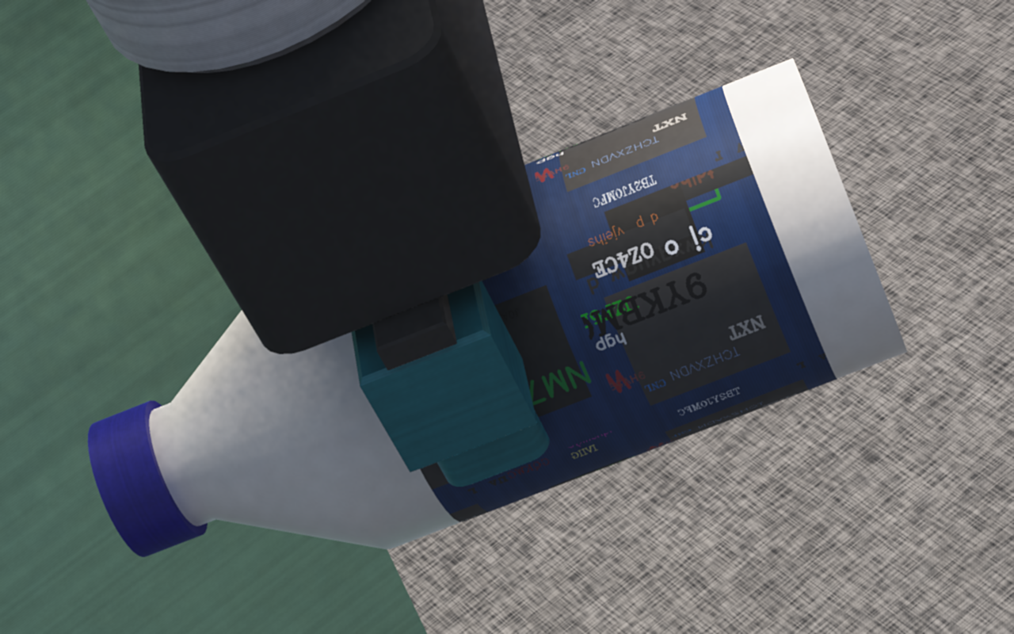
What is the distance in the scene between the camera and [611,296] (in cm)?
51.9

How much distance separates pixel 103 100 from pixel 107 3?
0.121 meters

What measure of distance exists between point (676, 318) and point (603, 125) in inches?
63.06

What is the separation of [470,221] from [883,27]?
1.667m

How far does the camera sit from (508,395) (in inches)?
19.46

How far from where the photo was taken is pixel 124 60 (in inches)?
22.93

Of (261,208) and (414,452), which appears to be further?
(414,452)

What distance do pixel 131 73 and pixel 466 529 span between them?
50.24 inches

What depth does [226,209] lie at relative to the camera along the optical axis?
0.465 m

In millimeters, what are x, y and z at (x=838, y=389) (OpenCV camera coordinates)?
(226, 49, 1840)

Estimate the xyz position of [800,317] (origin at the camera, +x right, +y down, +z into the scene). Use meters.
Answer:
(0.056, 0.000, 0.519)

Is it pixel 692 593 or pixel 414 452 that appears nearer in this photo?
pixel 414 452

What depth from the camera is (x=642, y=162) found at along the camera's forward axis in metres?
0.526

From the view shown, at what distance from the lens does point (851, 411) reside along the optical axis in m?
1.822

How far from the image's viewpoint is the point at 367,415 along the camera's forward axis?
526mm

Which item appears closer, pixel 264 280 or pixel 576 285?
pixel 264 280

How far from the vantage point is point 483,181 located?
1.543ft

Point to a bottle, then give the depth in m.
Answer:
(606, 321), 0.519 m
